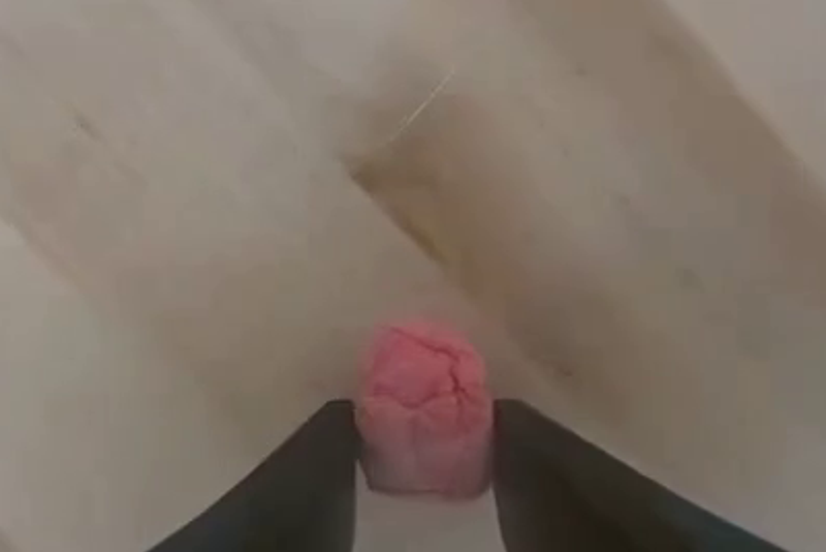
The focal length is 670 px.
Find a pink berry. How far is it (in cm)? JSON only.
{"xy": [424, 410], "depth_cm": 9.8}
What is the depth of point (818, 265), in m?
0.10
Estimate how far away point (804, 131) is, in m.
0.10
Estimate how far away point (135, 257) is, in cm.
11.1
